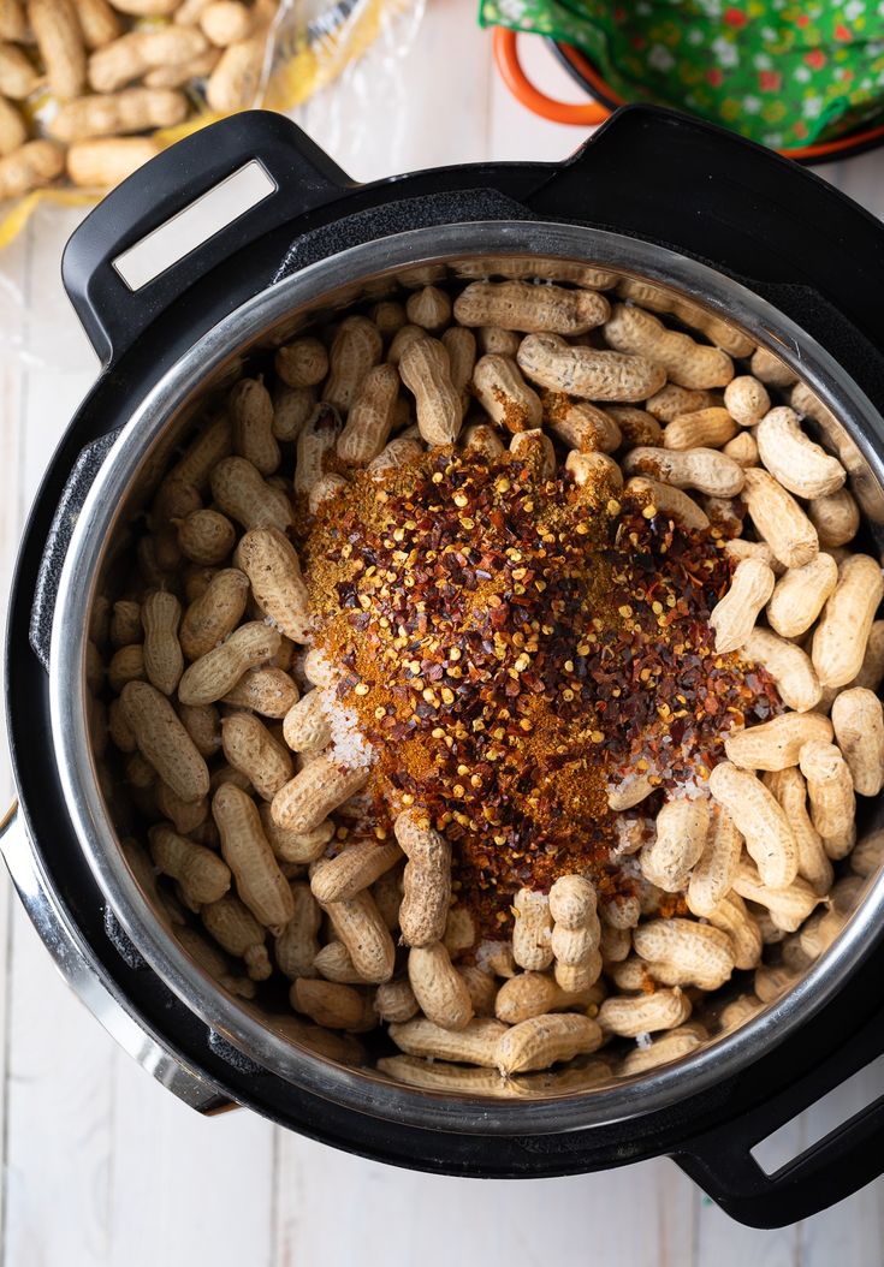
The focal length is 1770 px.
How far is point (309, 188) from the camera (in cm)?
49.4
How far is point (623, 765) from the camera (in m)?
0.53
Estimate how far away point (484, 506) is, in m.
0.52
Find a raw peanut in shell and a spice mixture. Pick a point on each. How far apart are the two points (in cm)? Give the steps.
Raw peanut in shell: pixel (531, 308), depth ≈ 51.9 cm
Spice mixture: pixel (524, 658), depth ≈ 51.3 cm
Difference across the image ≈ 10.2 cm
Depth difference = 51.9 - 51.3 = 0.6 cm
Distance = √(difference across the image² + depth difference²) = √(10.2² + 0.6²) = 10.2 cm
